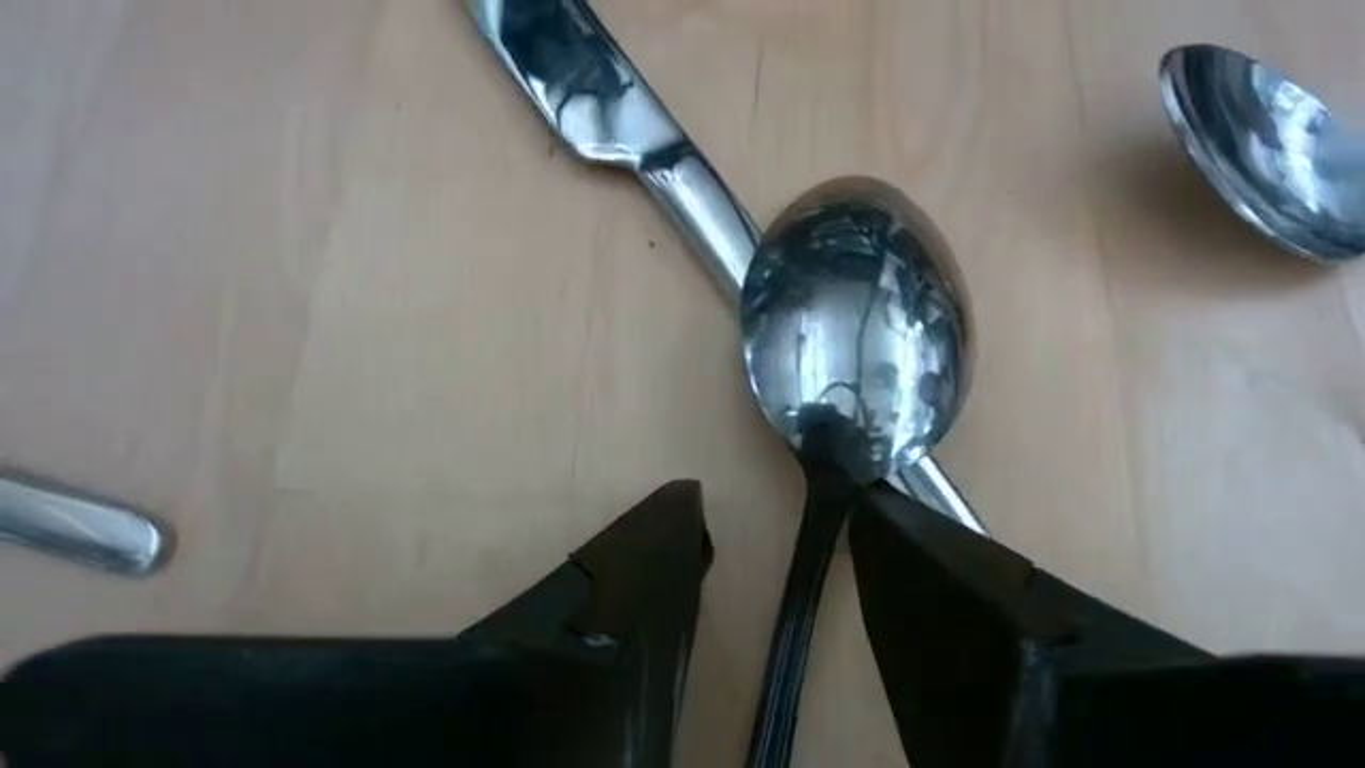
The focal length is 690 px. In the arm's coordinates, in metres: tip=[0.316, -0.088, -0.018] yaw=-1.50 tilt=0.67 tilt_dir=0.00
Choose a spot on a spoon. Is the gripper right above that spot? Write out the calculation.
Spoon: at (854, 353)
Going straight down, the gripper lands at: (752, 512)
Error right in the image ≈ 0.012 m
Error up in the image ≈ 0.019 m
Image right, in the arm's axes = (cos(yaw), sin(yaw)) = (cos(-1.50), sin(-1.50)) = (0.071, -0.997)
Image up, in the arm's axes = (-sin(yaw), cos(yaw)) = (0.997, 0.071)
Move = error right × image right + error up × image up = 0.012 × (0.071, -0.997) + 0.019 × (0.997, 0.071) = (0.020, -0.011) m
Target = tip + move = (0.316, -0.088) + (0.020, -0.011) = (0.336, -0.099) m
Length of the move = √(0.020² + (-0.011)²) = 0.023 m
Lined up (within 0.02 m)? 0.023 ≥ 0.02, so no
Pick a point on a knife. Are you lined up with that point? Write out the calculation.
Knife: at (621, 129)
Going straight down, the gripper lands at: (752, 512)
Error right in the image ≈ -0.022 m
Error up in the image ≈ 0.059 m
Image right, in the arm's axes = (cos(yaw), sin(yaw)) = (cos(-1.50), sin(-1.50)) = (0.071, -0.997)
Image up, in the arm's axes = (-sin(yaw), cos(yaw)) = (0.997, 0.071)
Move = error right × image right + error up × image up = -0.022 × (0.071, -0.997) + 0.059 × (0.997, 0.071) = (0.057, 0.026) m
Target = tip + move = (0.316, -0.088) + (0.057, 0.026) = (0.373, -0.062) m
Length of the move = √(0.057² + 0.026²) = 0.063 m
Lined up (within 0.02 m)? 0.063 ≥ 0.02, so no
